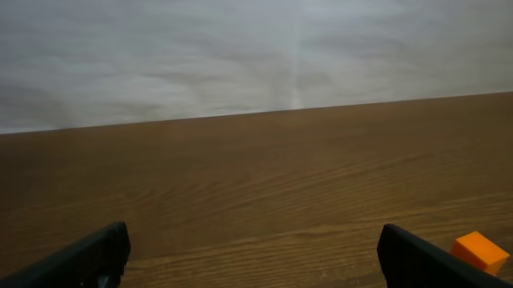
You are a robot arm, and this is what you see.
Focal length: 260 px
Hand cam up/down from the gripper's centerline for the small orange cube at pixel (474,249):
Down.
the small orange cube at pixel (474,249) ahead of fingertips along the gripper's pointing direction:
0.098 metres.
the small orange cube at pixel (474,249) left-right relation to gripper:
Right.
